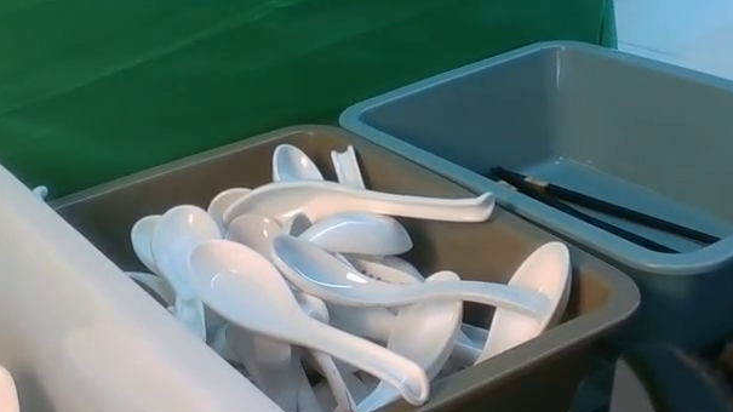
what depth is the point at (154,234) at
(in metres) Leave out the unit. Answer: 0.636
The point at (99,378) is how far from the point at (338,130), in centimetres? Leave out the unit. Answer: 31.6
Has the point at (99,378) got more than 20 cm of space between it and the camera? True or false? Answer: True.
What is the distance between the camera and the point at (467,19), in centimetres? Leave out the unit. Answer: 84.0
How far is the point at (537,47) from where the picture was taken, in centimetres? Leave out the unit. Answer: 86.8
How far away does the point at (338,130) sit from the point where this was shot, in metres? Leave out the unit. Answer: 0.743
